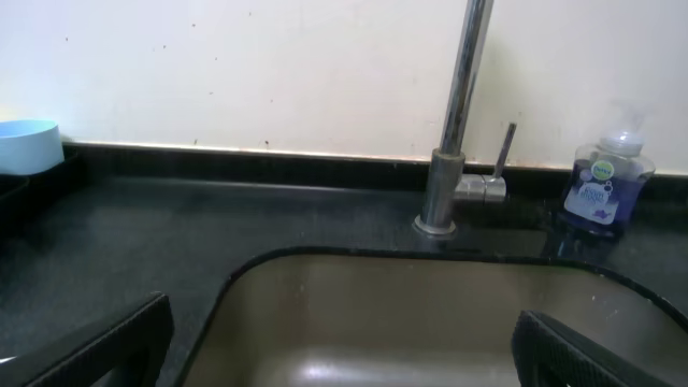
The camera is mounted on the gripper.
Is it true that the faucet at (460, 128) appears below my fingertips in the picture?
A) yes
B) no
B
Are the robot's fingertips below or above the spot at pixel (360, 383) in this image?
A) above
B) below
A
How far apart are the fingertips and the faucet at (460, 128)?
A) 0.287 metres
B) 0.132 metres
A
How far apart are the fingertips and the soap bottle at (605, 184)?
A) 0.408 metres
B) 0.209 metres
A
